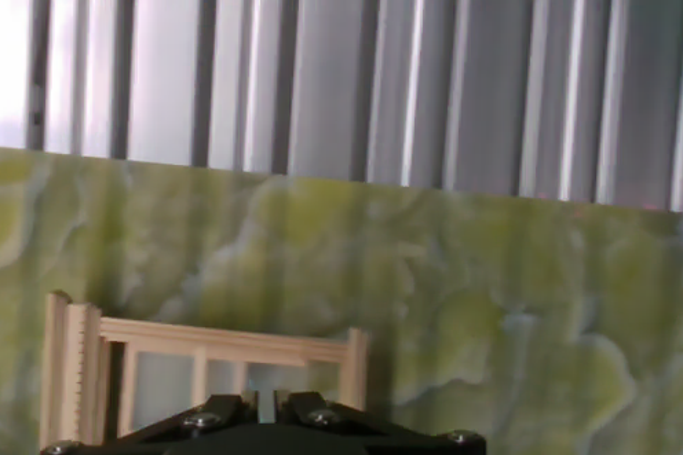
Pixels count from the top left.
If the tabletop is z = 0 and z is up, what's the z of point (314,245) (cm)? 0.0
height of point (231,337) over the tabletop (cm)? 1.7
